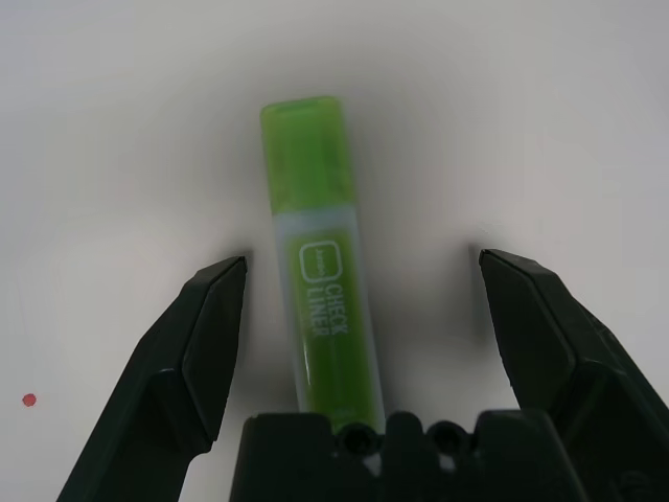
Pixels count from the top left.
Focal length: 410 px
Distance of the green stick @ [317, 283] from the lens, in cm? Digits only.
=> 11.5
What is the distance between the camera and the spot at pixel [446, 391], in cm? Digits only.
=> 12.3
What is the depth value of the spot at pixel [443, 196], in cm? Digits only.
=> 12.4
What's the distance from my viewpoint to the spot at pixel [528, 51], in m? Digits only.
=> 0.124
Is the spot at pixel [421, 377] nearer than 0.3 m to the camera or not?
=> Yes.
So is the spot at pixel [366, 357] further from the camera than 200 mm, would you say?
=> No.
